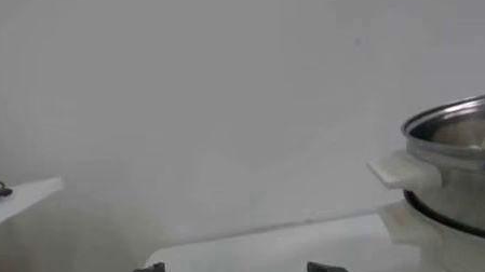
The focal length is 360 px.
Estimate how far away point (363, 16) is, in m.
0.608
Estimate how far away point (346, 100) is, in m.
0.652
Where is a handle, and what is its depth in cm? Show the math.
Pixel: (403, 173)
Opposite edges: (371, 170), (438, 170)
Apparent span = 438 - 371 = 67 px
Real span ≈ 6.1 cm
Depth = focal length × real span / apparent span = 360 × 6.1 / 67 = 32.8 cm
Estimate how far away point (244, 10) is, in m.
0.628
